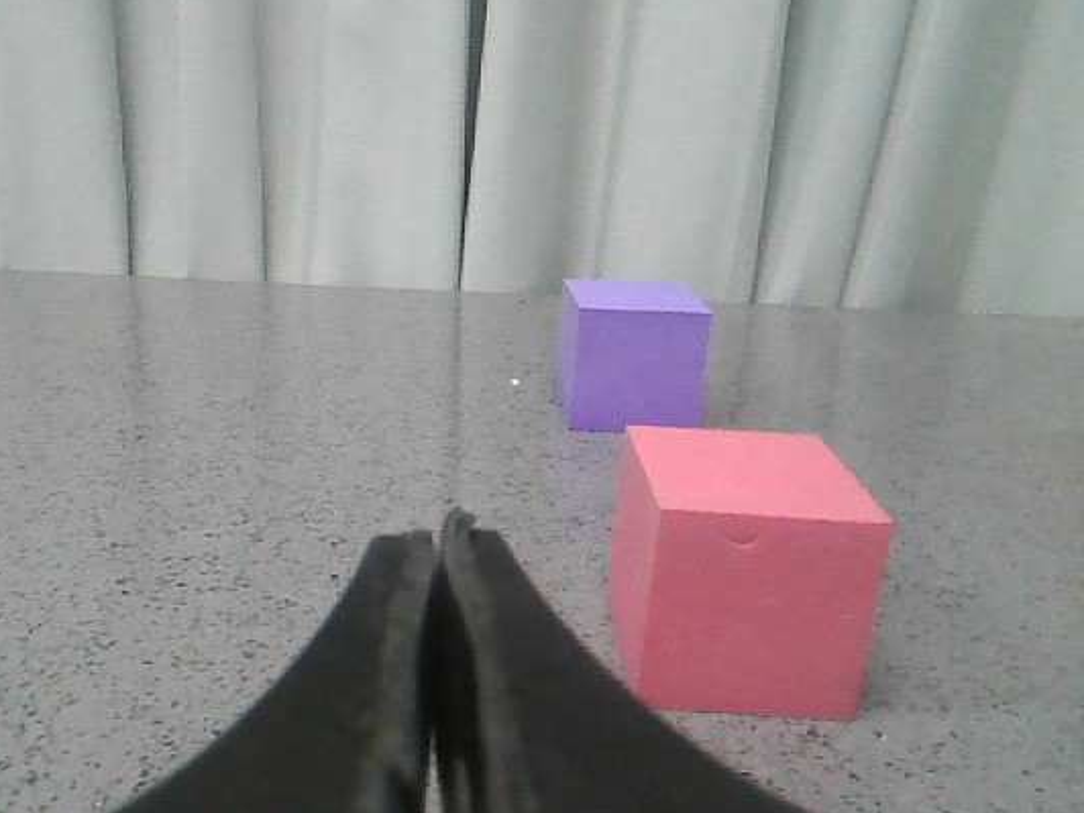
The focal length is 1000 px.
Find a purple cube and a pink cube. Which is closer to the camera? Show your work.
Purple cube: at (632, 339), depth: about 45.7 cm
Pink cube: at (750, 538), depth: about 26.1 cm
Compare the depths: 26.1 < 45.7
Closer to the camera: pink cube
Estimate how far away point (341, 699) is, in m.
0.08
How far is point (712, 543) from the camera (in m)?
0.26
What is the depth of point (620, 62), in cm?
65.0
